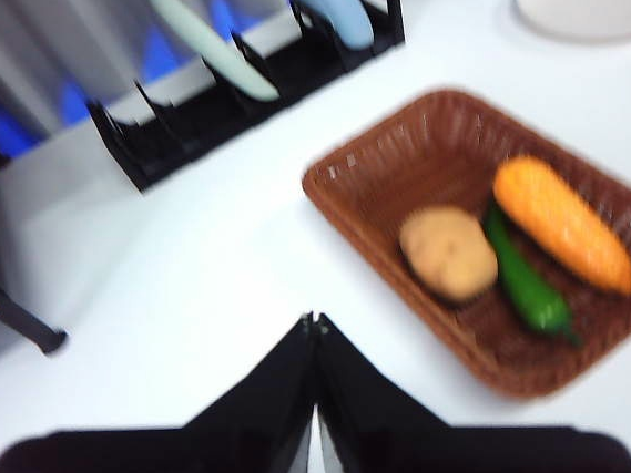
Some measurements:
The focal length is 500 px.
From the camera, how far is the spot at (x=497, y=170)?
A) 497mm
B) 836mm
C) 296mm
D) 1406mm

A

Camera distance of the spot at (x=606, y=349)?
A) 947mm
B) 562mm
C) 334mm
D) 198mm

C

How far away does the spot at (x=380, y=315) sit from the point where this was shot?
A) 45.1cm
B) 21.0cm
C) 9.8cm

A

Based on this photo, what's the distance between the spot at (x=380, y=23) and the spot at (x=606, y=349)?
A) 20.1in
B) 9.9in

A

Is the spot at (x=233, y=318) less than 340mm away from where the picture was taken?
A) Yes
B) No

B

